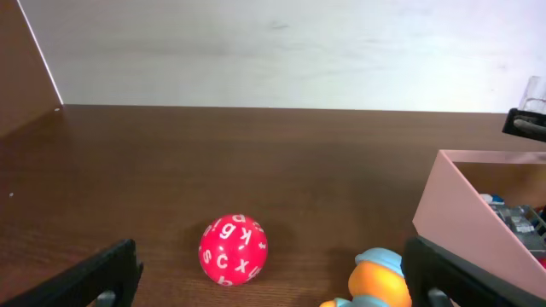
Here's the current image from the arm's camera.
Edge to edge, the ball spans 6.1 centimetres.
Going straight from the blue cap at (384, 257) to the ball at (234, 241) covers 12.8 centimetres.
